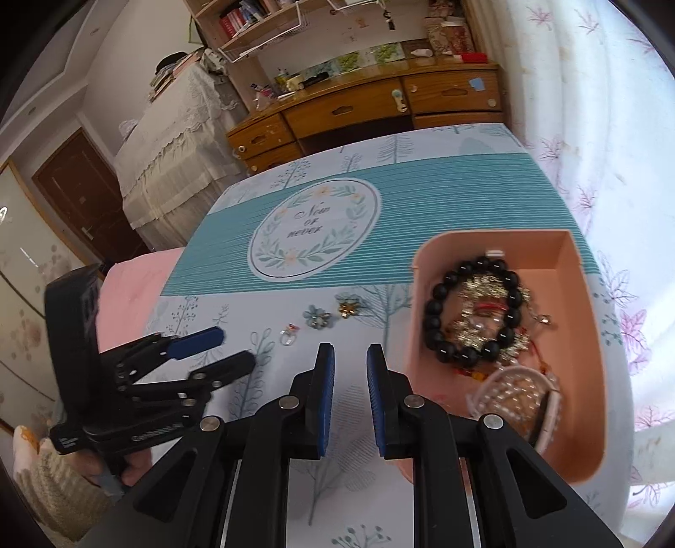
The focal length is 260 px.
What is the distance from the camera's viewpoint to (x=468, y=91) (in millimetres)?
610

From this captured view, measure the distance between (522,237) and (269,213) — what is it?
0.374m

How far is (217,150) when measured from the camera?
106.9 centimetres

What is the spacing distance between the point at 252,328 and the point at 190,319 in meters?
0.139

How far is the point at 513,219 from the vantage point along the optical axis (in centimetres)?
22.8

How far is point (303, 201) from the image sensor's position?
39.0cm

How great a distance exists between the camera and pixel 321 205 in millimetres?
361

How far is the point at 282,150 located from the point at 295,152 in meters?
0.062

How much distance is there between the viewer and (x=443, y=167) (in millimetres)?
322

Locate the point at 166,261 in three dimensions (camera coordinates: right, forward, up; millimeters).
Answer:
(-709, 824, 111)

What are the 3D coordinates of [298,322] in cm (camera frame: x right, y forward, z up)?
(-5.0, 25.4, -3.2)

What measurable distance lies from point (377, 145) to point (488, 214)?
0.920 feet

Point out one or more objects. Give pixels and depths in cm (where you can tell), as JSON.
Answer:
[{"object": "gold flower brooch", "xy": [348, 308], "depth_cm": 23.7}, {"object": "pink box", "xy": [587, 337]}, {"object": "pearl bracelet", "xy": [515, 392]}, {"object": "blue flower brooch", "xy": [317, 316], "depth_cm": 24.4}, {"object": "red stone", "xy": [289, 335], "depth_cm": 24.8}, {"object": "black bead bracelet", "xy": [439, 333]}]

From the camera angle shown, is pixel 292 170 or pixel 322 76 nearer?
pixel 292 170

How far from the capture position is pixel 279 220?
0.383 meters

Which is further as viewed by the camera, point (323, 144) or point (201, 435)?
point (323, 144)

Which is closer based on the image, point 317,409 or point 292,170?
point 317,409

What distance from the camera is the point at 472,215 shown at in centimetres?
25.2
